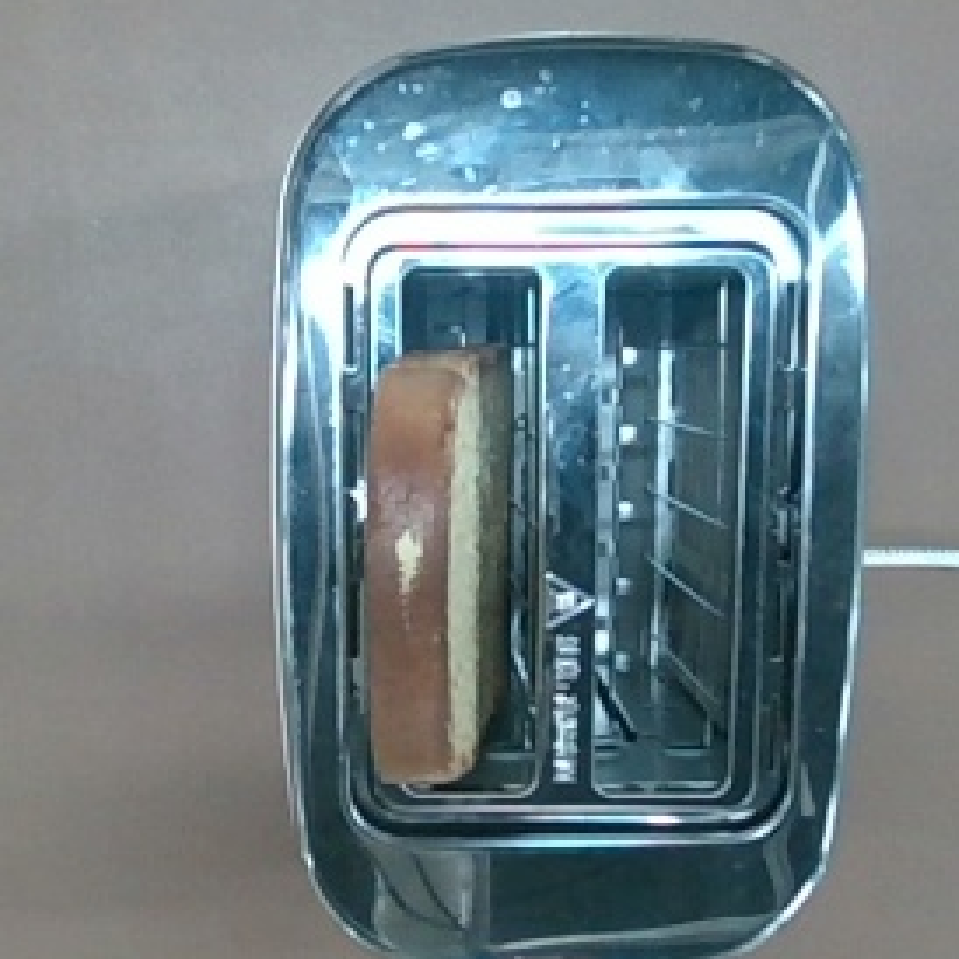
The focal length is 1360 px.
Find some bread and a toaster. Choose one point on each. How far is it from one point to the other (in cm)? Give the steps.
Bread: at (432, 568), depth: about 30.5 cm
Toaster: at (568, 124), depth: about 33.6 cm
Difference in the image plane: about 11.6 cm
Depth difference = 33.6 - 30.5 = 3.1 cm
Total distance = sqrt(difference in the image plane^2 + depth difference^2) = sqrt(11.6^2 + 3.1^2) = 12.0 cm
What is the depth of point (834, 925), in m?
0.559
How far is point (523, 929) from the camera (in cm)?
37.4
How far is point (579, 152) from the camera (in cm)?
33.7
